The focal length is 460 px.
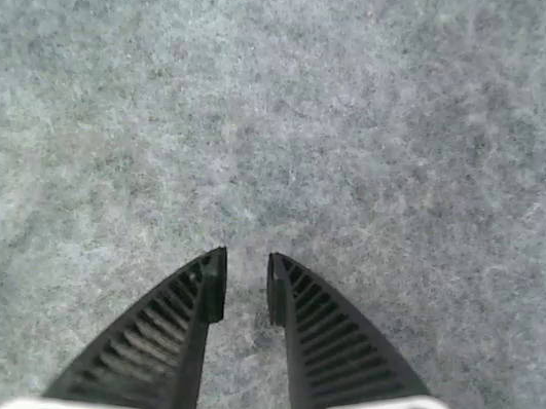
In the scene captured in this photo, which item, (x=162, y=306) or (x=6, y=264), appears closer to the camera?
(x=162, y=306)

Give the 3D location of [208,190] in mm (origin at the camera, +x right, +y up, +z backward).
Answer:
(-23, 5, -162)

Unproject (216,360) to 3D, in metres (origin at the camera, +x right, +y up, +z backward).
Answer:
(-0.019, -0.052, -0.158)

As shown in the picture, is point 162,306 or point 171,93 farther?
point 171,93

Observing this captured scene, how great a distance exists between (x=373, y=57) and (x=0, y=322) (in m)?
0.159

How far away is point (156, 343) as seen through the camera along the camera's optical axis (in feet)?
0.317

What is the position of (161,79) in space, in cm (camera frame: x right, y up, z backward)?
(-4.0, 4.5, -16.6)

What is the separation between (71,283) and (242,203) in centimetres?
6.3

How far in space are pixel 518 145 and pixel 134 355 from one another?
0.147 m

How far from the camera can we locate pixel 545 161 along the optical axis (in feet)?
0.544

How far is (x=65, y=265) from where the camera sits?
6.27 inches

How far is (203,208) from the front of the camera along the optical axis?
16.2 cm

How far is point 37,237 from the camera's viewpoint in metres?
0.160

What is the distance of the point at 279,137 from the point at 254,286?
53 mm

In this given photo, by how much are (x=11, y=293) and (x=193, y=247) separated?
0.062 meters

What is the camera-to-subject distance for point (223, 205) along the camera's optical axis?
162 mm

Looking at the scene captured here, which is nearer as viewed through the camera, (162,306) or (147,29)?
(162,306)

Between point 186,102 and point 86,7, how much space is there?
0.166ft

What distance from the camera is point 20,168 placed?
162 millimetres

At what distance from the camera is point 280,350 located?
0.521 ft

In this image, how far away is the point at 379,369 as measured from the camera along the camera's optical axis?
9.3 centimetres
